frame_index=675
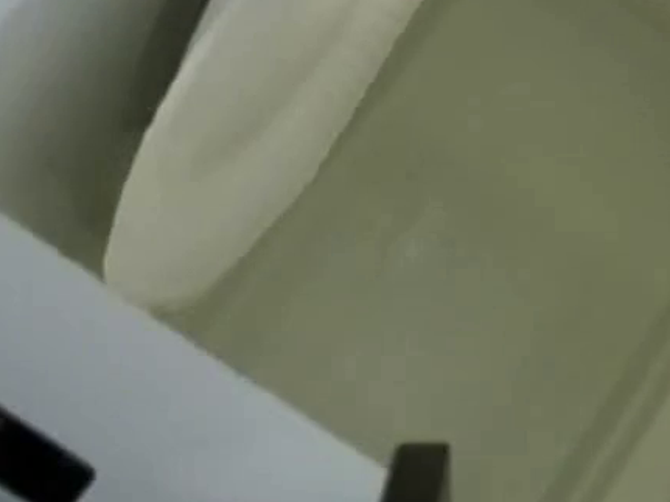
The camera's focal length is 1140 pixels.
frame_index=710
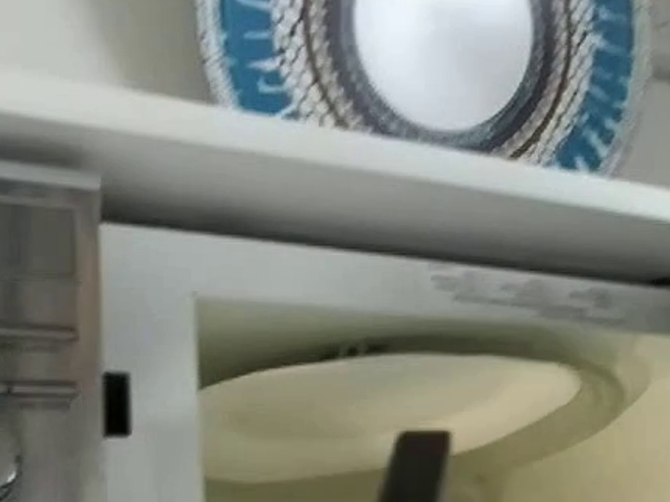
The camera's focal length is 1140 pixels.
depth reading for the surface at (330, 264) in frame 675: 51.7 centimeters.
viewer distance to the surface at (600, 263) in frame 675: 52.1 centimeters.
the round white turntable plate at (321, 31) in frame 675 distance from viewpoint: 33.2 centimeters.
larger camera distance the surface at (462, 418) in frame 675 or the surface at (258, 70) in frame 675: The surface at (462, 418) in frame 675.
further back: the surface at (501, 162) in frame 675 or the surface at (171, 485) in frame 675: The surface at (501, 162) in frame 675.
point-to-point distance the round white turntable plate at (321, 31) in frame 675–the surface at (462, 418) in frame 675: 22.5 centimeters.
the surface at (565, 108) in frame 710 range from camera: 100.7 centimeters.
